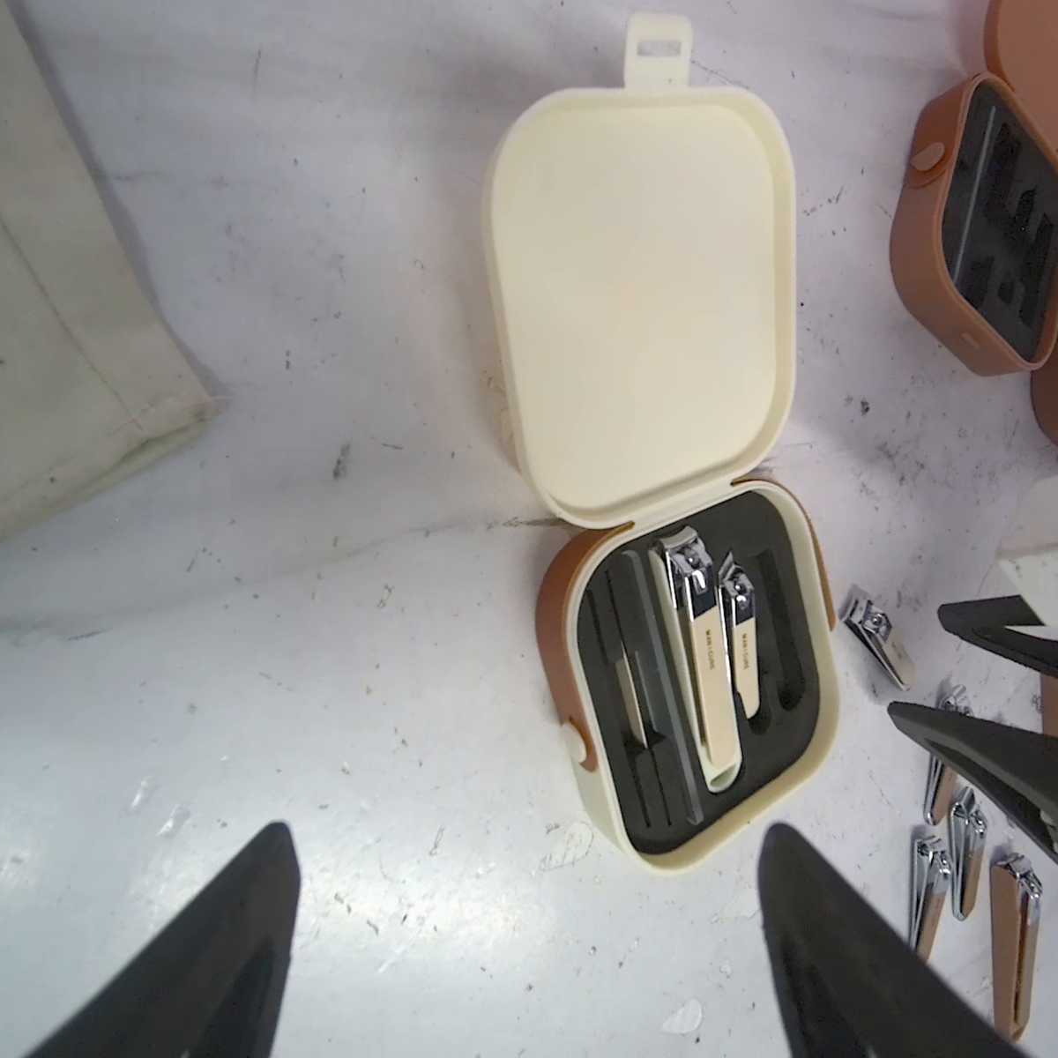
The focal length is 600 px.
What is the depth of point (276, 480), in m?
0.156
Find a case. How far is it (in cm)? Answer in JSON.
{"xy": [641, 185], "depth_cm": 16.9}
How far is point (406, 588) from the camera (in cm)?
17.2
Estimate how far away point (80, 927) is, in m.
0.137
